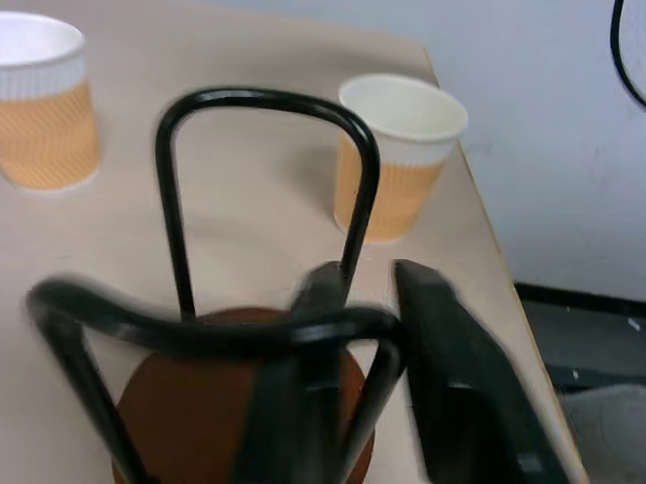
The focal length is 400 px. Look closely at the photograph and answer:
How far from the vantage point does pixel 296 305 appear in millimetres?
81

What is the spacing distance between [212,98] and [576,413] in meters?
0.393

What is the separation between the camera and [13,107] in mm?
205

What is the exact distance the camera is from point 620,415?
0.318 meters

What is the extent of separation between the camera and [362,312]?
0.236 feet

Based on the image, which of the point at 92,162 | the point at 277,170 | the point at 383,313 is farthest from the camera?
the point at 277,170

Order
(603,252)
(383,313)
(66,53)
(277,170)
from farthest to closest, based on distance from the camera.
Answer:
(603,252)
(277,170)
(66,53)
(383,313)

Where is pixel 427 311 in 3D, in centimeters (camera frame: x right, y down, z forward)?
(1.8, 1.2, 7.1)

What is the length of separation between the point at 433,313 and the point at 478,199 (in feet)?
0.856

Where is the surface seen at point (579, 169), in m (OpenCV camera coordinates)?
(0.538, -0.158, 0.830)

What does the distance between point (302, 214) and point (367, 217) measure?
0.155 metres

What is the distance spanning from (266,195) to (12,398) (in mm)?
176

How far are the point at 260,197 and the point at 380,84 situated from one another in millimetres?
107

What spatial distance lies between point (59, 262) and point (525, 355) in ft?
0.851

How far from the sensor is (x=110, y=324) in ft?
0.207

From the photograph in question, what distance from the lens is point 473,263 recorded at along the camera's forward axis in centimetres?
25.9

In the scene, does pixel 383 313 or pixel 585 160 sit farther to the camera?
pixel 585 160

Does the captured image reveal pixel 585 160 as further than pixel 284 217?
Yes

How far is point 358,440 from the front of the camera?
0.097 metres

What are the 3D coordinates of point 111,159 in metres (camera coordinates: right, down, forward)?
(-0.151, -0.060, 0.280)

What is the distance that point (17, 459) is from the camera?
0.148 meters

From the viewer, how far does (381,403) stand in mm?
90

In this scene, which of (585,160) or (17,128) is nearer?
(17,128)
